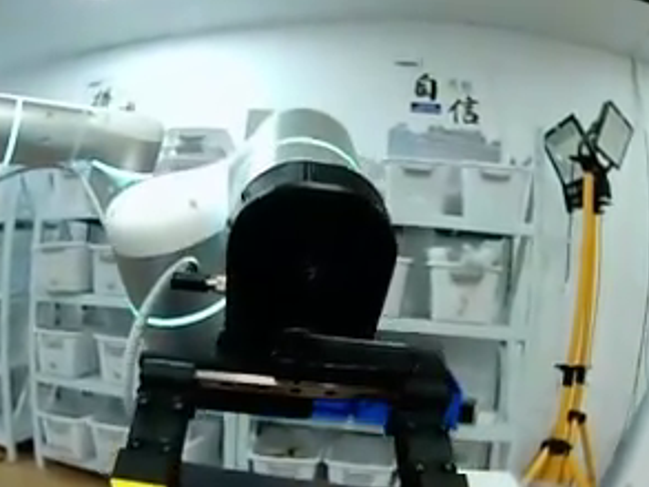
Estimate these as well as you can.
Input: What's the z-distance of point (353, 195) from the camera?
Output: I'd say 17 centimeters.
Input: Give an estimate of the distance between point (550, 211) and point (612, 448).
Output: Straight line: 132 centimeters.
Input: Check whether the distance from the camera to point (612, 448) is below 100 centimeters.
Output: No.
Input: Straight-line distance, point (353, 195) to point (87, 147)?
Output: 59 centimeters or so.
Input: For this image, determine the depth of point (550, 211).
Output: Somewhere near 222 centimeters.
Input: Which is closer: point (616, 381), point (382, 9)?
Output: Point (616, 381) is nearer.
